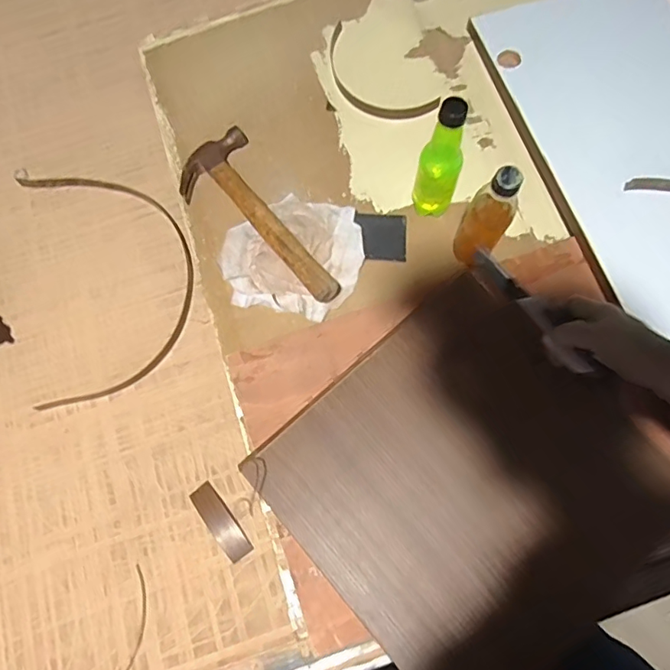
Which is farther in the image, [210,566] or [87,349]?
[87,349]

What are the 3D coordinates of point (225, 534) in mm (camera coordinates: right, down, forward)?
(-134, 244, 614)

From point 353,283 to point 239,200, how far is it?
19.9 centimetres

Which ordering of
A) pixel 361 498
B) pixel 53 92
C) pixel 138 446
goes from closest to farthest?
pixel 361 498 < pixel 138 446 < pixel 53 92

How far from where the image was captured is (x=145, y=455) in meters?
0.652

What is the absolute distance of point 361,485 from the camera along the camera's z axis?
0.587 meters

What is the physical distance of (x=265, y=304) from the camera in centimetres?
69.0

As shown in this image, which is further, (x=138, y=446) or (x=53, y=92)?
(x=53, y=92)

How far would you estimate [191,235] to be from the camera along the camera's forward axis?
0.734 m

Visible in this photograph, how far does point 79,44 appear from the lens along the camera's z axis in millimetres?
853

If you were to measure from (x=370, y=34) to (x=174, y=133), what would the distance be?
1.169ft

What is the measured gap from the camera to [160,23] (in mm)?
874

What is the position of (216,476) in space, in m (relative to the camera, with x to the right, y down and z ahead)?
(-0.151, 0.180, 0.640)

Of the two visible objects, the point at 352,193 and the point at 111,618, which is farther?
the point at 352,193

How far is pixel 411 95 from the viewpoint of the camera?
0.789m

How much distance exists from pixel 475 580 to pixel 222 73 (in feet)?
2.672

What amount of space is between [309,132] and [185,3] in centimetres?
36.3

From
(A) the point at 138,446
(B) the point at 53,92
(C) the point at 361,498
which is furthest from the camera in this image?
(B) the point at 53,92

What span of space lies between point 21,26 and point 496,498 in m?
1.056

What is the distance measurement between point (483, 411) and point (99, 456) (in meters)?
0.496

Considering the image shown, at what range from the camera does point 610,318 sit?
48.3 centimetres

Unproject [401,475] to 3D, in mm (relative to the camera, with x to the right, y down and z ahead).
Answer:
(78, 164, 587)

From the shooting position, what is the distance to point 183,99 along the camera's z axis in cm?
80.5
